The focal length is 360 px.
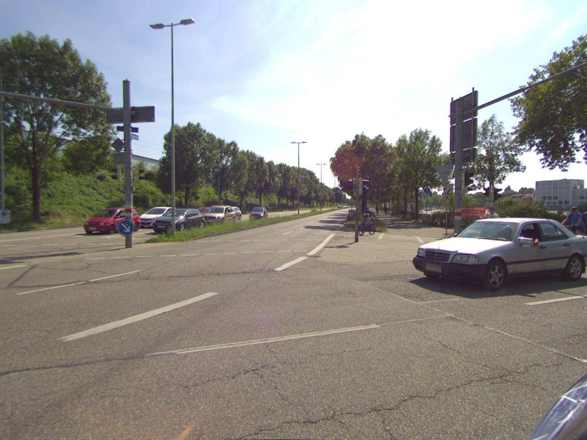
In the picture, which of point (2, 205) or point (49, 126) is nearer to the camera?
point (49, 126)

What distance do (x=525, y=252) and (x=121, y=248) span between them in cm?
1278

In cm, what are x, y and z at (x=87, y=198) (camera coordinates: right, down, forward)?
(-2204, -218, 3815)

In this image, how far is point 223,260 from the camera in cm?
1101

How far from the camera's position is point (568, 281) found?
8260 mm

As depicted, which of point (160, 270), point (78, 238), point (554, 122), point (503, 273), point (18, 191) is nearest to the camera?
point (503, 273)

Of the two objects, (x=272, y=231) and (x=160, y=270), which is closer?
(x=160, y=270)

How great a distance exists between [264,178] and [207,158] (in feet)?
79.3

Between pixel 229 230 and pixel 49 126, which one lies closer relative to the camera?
pixel 229 230

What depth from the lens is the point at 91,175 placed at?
4632 centimetres

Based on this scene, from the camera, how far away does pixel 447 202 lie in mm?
32655

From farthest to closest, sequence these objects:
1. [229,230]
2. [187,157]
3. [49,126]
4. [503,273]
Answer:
[187,157] > [49,126] > [229,230] > [503,273]

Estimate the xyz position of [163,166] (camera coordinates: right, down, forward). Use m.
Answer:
(-16.70, -6.62, 45.87)

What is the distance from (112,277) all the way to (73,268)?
1.95 metres

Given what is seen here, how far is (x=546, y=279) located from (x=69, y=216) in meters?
33.3

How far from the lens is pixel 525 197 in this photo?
2859 centimetres

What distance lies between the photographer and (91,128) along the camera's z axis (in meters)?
25.7

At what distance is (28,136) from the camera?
26.9 meters

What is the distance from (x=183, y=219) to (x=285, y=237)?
6.48 m

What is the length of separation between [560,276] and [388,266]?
12.9ft

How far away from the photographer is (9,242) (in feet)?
48.9

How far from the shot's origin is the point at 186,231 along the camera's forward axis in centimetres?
1865

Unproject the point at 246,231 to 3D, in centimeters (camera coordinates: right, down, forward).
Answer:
(-302, 70, 2320)
